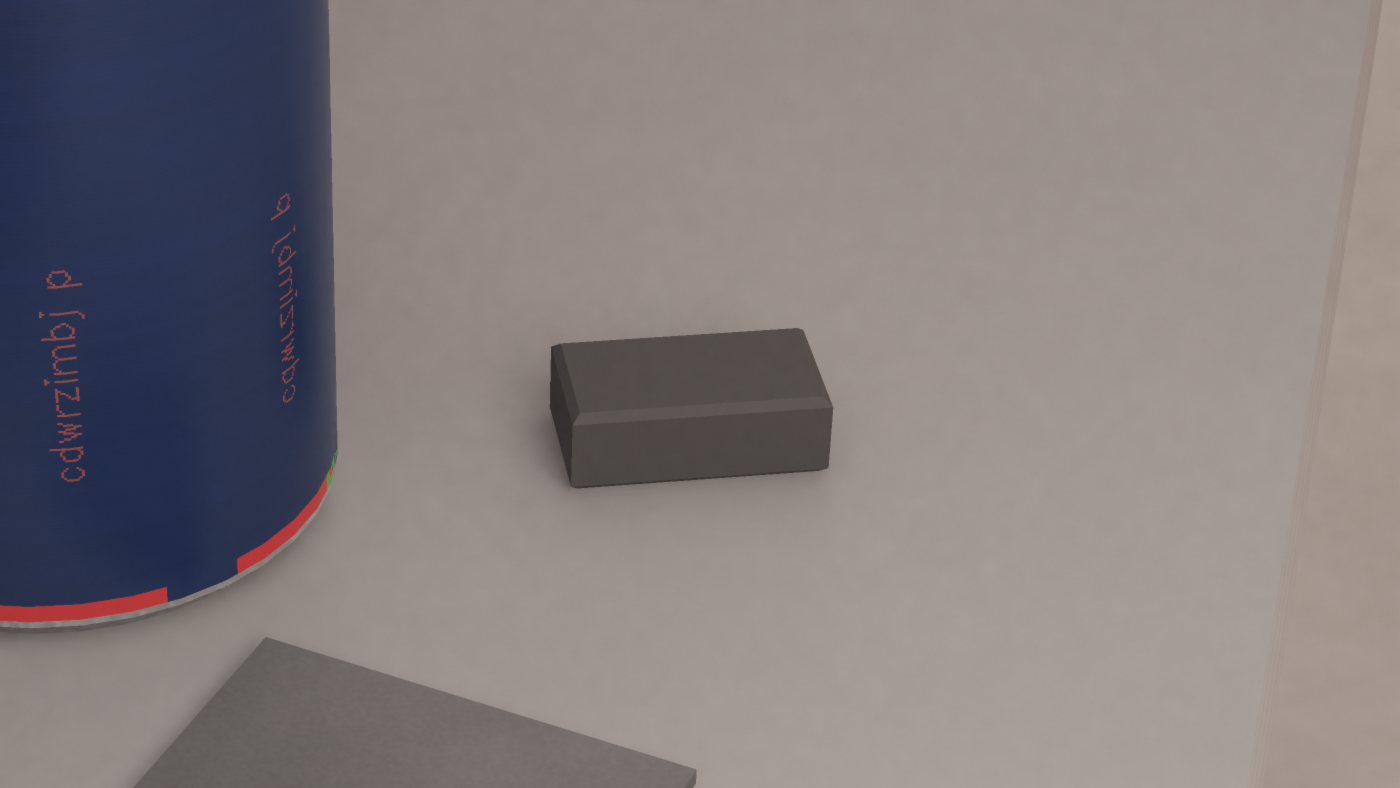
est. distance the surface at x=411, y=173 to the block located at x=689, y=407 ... 92 mm
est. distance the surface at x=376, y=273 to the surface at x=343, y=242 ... 10 mm
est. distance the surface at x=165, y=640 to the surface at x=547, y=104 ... 150 mm
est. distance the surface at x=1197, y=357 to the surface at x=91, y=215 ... 177 mm
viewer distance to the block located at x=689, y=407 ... 455 mm
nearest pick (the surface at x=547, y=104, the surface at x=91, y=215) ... the surface at x=91, y=215
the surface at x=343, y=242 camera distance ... 510 mm
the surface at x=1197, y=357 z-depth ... 494 mm
